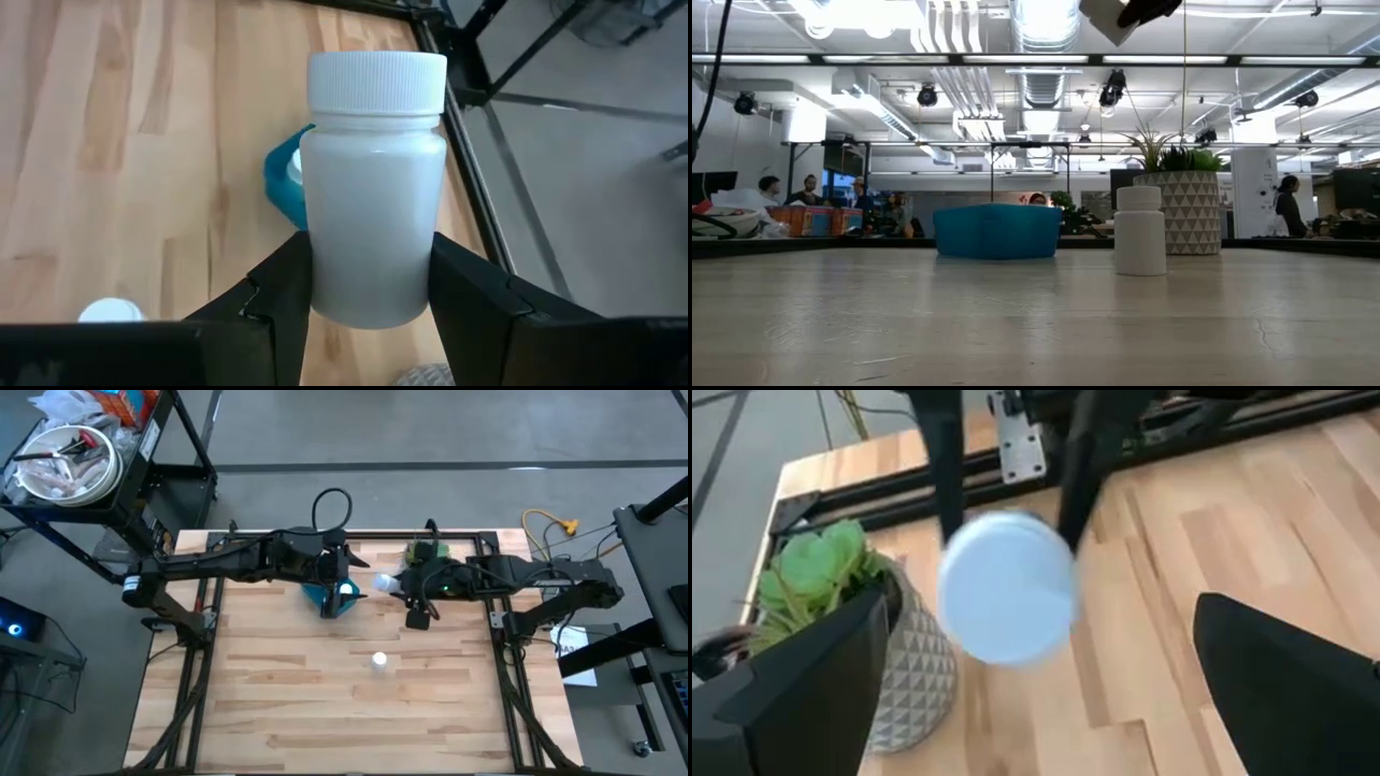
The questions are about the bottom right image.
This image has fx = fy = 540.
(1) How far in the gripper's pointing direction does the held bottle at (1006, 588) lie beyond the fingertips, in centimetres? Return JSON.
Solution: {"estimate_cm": 2.6}
